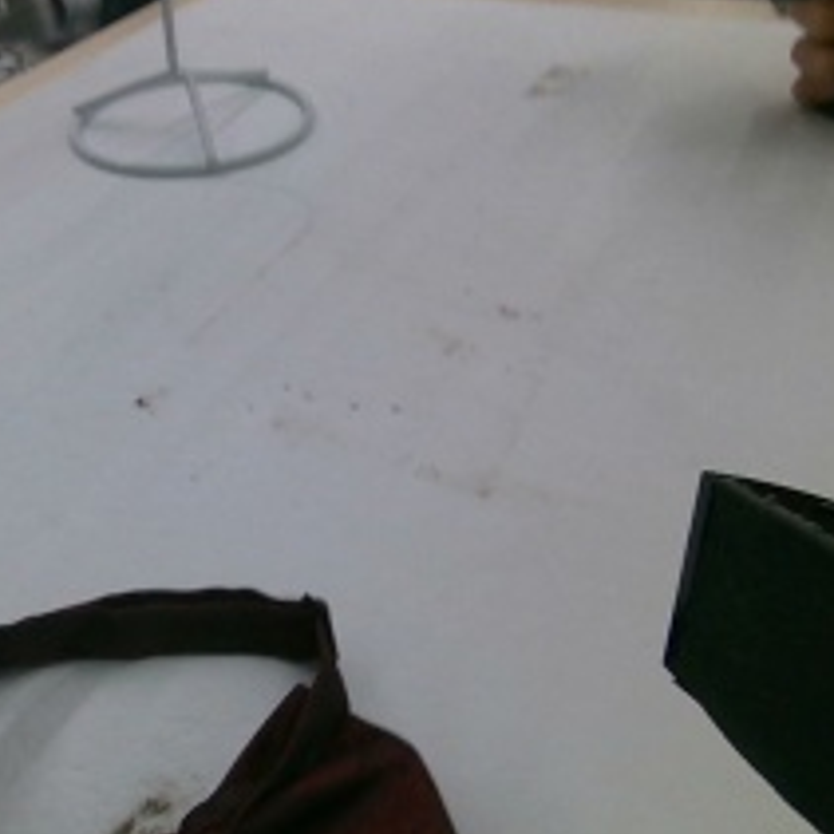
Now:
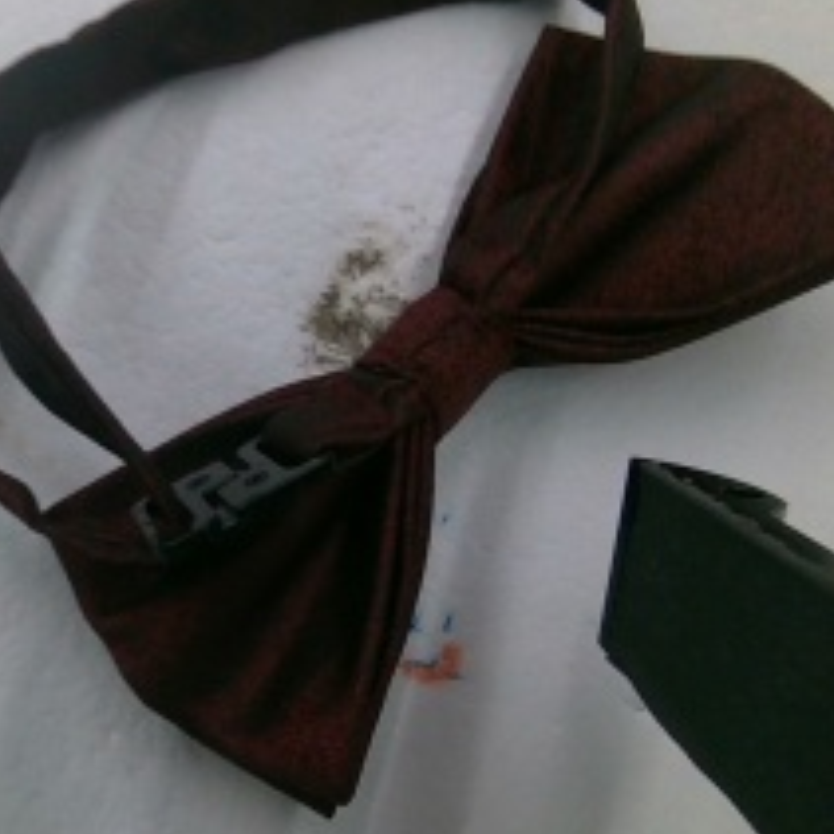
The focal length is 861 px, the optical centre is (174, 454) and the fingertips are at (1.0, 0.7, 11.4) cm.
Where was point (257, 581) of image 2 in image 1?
out of view
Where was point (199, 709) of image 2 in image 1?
out of view
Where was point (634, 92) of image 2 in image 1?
[334, 737]
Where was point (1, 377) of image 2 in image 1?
out of view
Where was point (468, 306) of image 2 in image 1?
out of view
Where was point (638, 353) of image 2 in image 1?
out of view
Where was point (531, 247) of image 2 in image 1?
[228, 818]
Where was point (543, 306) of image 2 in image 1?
out of view
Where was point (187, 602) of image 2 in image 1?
out of view
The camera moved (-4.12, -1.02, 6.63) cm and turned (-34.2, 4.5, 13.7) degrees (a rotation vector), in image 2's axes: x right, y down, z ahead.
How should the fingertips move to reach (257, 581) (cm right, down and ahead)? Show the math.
In image 1: out of view, so can't triangulate
Depth ≈ 10.3 cm
Right of the camera = (x - centre x) * depth / focal length = (257 - 174) * 10.3 / 861 = 1.0 cm
Down from the camera = (y - centre y) * depth / focal length = (581 - 454) * 10.3 / 861 = 1.5 cm
Offset = (right, down, depth) - fingertips = (1.0, 1.5, 10.3) - (1.0, 0.7, 11.4) = (0.0, 0.8, -1.1) cm
Would closing now pinch that exact spot? yes
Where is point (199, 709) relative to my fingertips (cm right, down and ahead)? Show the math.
In image 1: out of view, so can't triangulate
Depth ≈ 10.4 cm
Right of the camera = (x - centre x) * depth / focal length = (199 - 174) * 10.4 / 861 = 0.3 cm
Down from the camera = (y - centre y) * depth / focal length = (709 - 454) * 10.4 / 861 = 3.1 cm
Offset = (right, down, depth) - fingertips = (0.3, 3.1, 10.4) - (1.0, 0.7, 11.4) = (-0.7, 2.4, -1.0) cm
Would closing now pinch that exact spot? no
